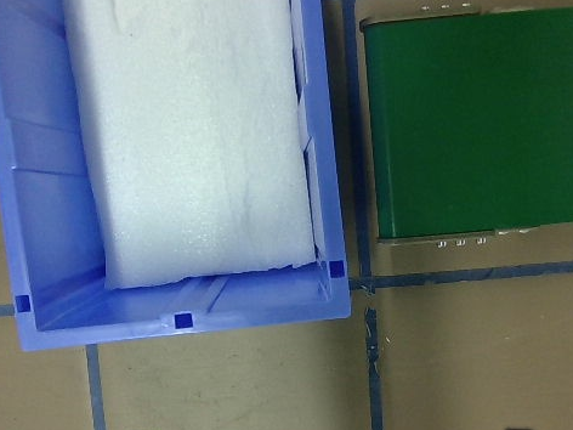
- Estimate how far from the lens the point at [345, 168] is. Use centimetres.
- 47.0 centimetres
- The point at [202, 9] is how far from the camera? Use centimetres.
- 43.6 centimetres
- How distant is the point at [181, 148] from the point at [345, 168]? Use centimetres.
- 13.4 centimetres
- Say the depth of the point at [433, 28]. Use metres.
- 0.395 metres
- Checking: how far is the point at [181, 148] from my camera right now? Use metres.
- 0.438 metres
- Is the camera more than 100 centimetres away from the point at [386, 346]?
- No
